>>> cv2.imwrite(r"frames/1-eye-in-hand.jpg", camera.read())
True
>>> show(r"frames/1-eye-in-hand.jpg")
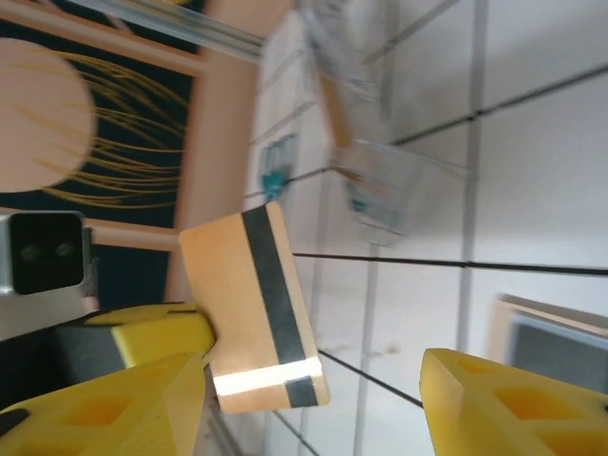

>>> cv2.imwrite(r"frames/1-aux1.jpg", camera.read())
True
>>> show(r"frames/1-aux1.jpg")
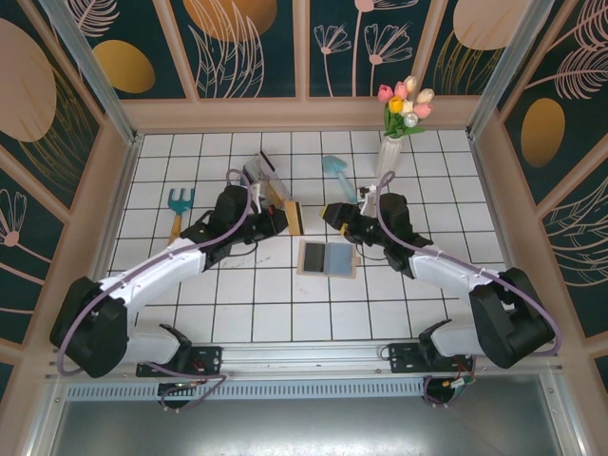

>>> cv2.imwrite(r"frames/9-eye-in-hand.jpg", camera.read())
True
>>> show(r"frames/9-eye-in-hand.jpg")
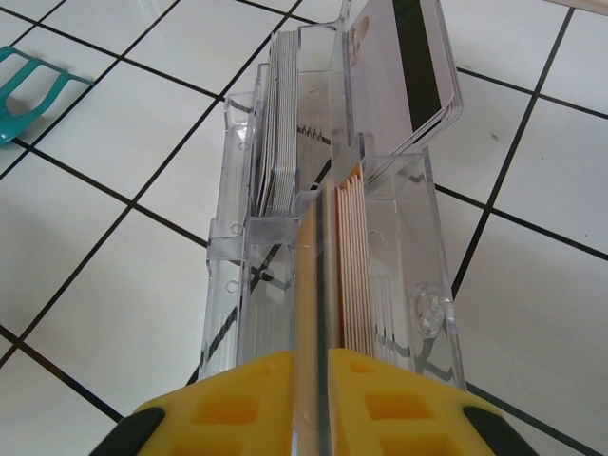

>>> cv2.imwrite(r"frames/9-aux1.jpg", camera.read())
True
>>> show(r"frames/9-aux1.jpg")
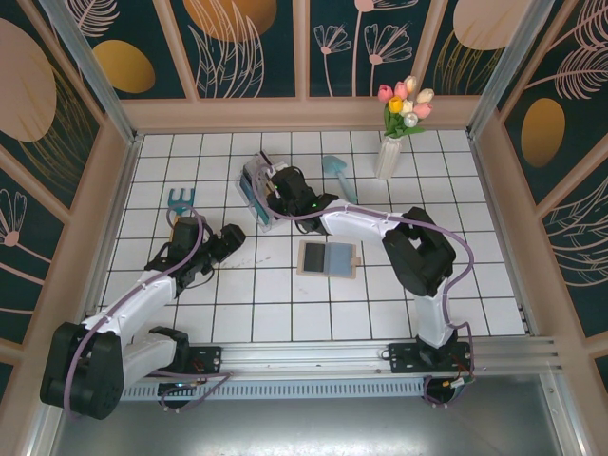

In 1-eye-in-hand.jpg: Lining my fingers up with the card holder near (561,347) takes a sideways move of 4.8 inches right.
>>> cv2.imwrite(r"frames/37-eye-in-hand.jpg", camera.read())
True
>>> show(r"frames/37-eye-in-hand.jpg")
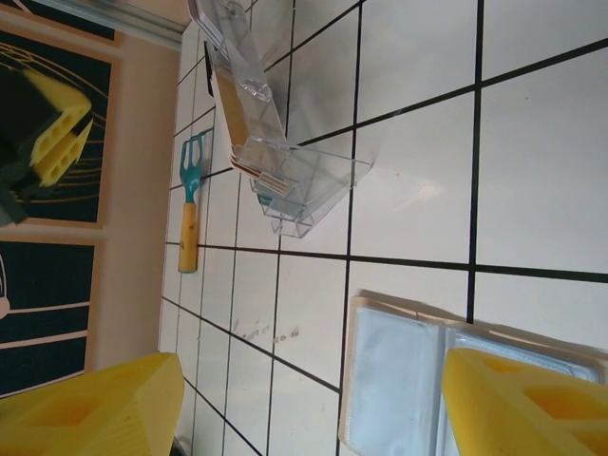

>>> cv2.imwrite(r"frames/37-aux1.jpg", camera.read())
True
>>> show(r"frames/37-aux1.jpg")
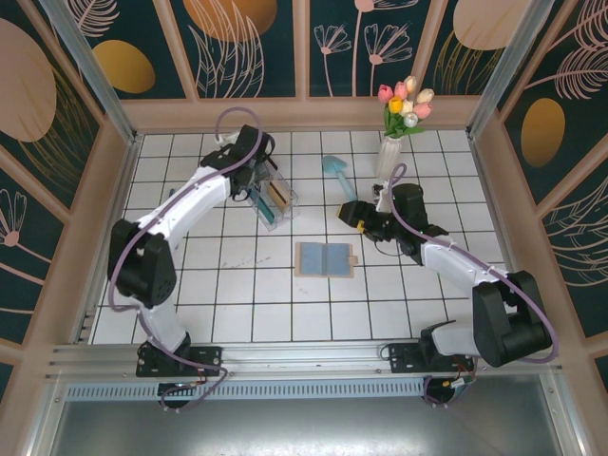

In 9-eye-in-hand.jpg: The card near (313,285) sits 1.5 inches from the gripper's fingertips.
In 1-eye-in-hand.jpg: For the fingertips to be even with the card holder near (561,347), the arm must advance 2.7 inches.
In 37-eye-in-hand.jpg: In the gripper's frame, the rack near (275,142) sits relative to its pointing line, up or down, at 0.4 inches up.
